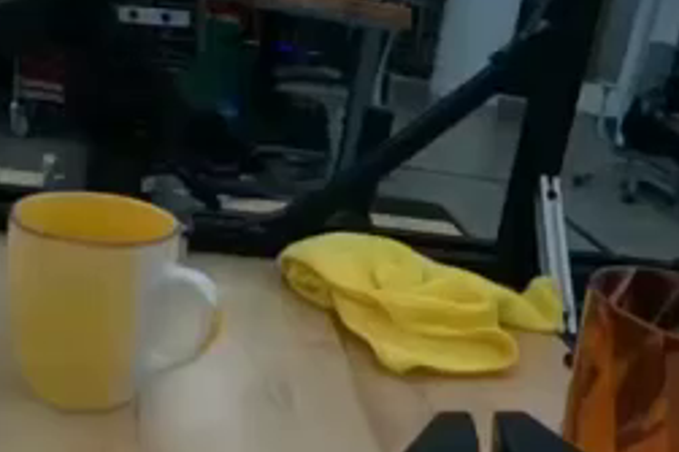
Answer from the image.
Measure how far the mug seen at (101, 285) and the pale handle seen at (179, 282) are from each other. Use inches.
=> 1.7 inches
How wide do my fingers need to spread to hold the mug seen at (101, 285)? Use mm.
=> 107 millimetres
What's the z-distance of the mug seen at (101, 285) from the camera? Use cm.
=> 44.1 centimetres
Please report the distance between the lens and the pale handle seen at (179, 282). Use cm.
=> 46.9 centimetres
